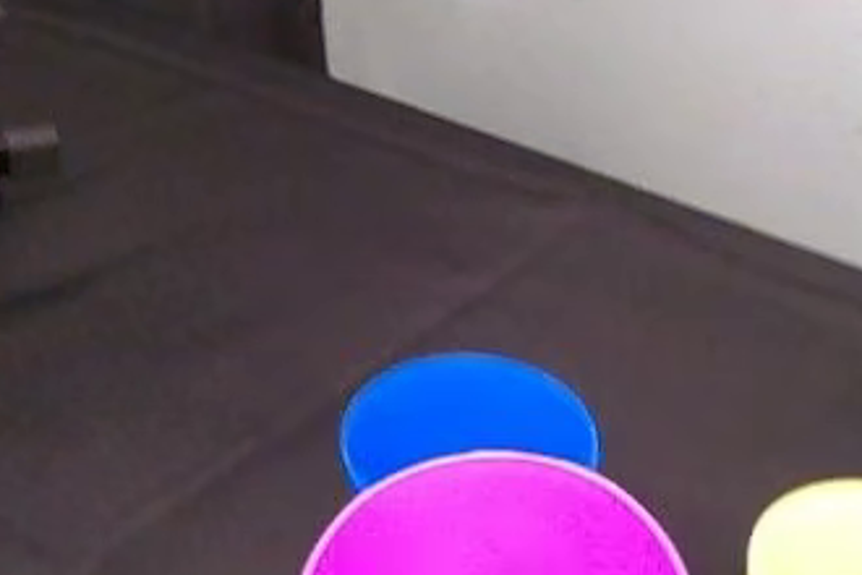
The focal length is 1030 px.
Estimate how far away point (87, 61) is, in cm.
68.0
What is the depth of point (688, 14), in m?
0.762
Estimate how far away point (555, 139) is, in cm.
90.3
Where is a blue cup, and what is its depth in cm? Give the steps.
Position in the image: (450, 403)
Endpoints: (340, 427), (585, 405)
Apparent size = sqrt((585 - 340)**2 + (427 - 405)**2) = 246 px
Actual size ~ 6.4 cm
Distance from the camera = focal length * actual size / apparent size = 1030 * 6.4 / 246 = 26.8 cm
